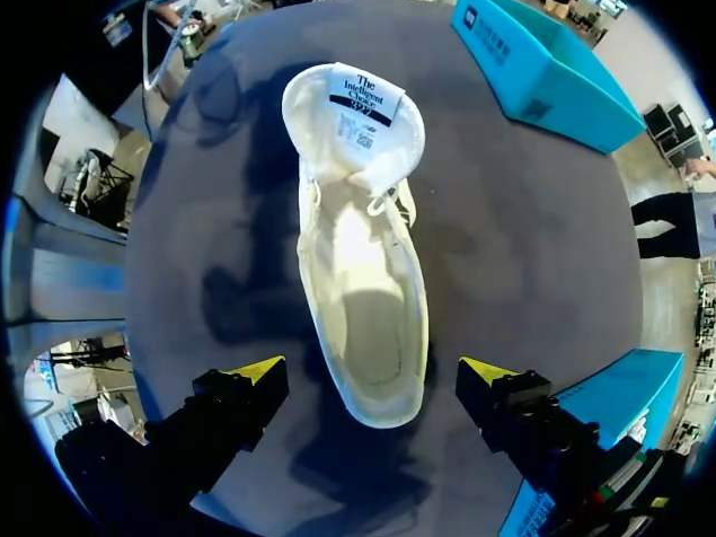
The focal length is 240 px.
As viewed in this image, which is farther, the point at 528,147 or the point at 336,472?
the point at 528,147

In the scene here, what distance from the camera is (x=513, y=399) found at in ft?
0.19

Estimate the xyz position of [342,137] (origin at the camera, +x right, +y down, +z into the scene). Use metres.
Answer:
(-0.011, -0.082, 0.133)

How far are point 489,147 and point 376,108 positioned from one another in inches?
9.45

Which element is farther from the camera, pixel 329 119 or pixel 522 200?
pixel 522 200

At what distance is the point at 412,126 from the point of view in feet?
0.30

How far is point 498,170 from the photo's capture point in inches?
9.65

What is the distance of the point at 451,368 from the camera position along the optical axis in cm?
22.2

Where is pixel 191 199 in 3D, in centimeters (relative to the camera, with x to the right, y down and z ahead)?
(-23.7, -9.9, 26.5)

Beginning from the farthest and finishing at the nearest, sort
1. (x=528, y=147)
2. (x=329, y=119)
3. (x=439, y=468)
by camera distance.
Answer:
(x=528, y=147) → (x=439, y=468) → (x=329, y=119)

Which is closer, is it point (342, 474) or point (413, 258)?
point (413, 258)

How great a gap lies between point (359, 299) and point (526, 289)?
0.19m

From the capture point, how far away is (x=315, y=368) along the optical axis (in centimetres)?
23.0

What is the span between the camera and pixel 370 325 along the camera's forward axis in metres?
0.22

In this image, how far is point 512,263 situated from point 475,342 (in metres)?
0.10

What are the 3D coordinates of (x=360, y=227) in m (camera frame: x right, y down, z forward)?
(0.002, -0.040, 0.227)

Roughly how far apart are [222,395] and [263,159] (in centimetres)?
28.2

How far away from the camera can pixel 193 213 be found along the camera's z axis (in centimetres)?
26.1

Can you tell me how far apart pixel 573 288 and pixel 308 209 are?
13.16 inches

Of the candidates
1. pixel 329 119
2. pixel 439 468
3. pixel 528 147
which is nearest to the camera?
pixel 329 119

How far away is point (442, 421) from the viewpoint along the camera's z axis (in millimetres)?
214

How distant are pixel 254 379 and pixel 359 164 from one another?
5.65 inches

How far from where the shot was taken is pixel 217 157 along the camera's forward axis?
0.27 m
